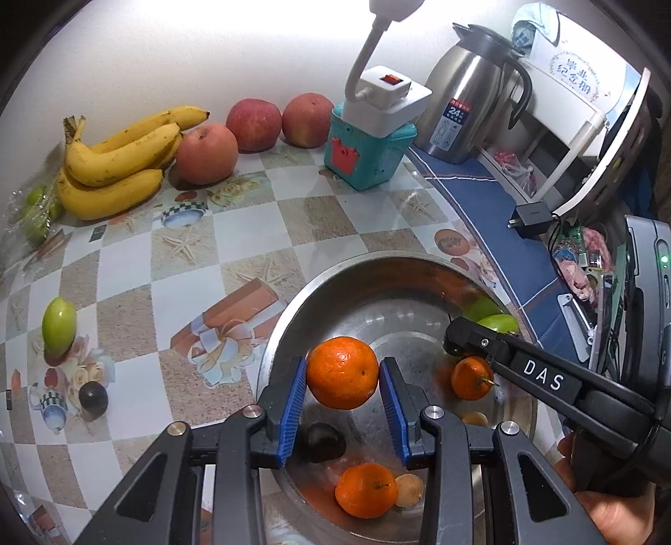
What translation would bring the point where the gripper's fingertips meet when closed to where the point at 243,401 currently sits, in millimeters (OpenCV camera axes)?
(-68, 41, 32)

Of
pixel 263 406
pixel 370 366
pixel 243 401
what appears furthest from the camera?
pixel 243 401

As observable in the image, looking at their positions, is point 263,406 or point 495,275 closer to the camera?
point 263,406

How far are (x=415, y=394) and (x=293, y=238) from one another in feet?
0.60

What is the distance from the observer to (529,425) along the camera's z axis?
16.2cm

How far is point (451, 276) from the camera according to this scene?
218 mm

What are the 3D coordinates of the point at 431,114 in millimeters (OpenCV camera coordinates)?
(153, -302, 333)

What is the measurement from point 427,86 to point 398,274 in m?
0.36

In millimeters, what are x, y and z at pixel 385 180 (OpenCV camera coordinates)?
(58, -145, 300)

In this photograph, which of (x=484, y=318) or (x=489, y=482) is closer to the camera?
(x=489, y=482)

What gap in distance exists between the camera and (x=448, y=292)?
224mm

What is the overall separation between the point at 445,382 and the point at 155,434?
238mm

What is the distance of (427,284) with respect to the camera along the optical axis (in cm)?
22.3

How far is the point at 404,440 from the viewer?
0.220ft

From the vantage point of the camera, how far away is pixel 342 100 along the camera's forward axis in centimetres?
34.0

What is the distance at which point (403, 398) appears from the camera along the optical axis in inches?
3.30

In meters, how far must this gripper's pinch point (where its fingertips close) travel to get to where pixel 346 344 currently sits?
0.01

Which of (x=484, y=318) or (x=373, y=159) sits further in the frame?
(x=373, y=159)

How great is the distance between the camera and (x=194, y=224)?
21.6 centimetres

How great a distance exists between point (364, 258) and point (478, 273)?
15.6 cm

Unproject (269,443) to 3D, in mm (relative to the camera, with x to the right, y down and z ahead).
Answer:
(-21, 44, 66)

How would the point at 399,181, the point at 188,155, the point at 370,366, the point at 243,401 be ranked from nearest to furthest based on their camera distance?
the point at 370,366 < the point at 243,401 < the point at 188,155 < the point at 399,181

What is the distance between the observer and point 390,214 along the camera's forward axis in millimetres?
279

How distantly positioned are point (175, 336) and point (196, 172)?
169mm

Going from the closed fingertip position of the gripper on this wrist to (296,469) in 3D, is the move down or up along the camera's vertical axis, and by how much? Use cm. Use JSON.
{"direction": "down", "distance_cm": 7.3}

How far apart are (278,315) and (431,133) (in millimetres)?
390

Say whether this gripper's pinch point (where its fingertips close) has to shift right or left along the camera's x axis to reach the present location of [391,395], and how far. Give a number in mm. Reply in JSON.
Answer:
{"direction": "right", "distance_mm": 19}
